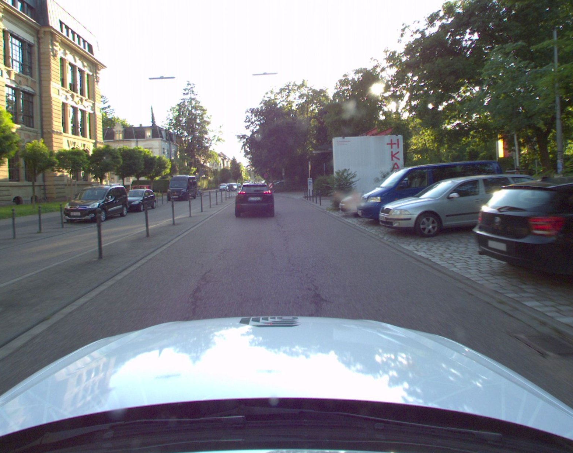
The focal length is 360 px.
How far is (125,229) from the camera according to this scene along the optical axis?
13.0 m

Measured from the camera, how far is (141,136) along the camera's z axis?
66158mm

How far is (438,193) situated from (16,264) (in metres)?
10.3

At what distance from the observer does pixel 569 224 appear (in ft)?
15.6

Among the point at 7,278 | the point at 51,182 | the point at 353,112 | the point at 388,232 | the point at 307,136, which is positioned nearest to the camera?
the point at 7,278

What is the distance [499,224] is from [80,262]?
289 inches

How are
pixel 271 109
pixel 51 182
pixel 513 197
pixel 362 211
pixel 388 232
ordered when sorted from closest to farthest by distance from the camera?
pixel 513 197 < pixel 388 232 < pixel 362 211 < pixel 51 182 < pixel 271 109

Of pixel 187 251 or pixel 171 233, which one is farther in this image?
pixel 171 233

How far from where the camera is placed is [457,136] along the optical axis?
26.5 meters

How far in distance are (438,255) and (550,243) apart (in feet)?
8.03

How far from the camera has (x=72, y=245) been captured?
993 centimetres

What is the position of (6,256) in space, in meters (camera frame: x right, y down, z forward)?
(-7.11, 0.73, 8.77)

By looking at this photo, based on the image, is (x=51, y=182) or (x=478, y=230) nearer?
(x=478, y=230)

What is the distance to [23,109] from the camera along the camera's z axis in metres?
31.3

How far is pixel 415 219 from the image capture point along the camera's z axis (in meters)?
9.52

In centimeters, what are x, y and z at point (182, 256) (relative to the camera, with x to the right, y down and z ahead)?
(-219, 59, 745)

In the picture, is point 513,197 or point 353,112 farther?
point 353,112

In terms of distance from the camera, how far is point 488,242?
18.7 ft

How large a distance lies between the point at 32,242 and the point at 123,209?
8.66 meters

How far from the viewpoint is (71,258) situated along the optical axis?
7.73 metres

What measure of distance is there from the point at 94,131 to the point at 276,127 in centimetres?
2278

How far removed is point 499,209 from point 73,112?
42.1 meters

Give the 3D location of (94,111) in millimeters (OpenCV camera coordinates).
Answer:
(-22914, -13430, 39886)
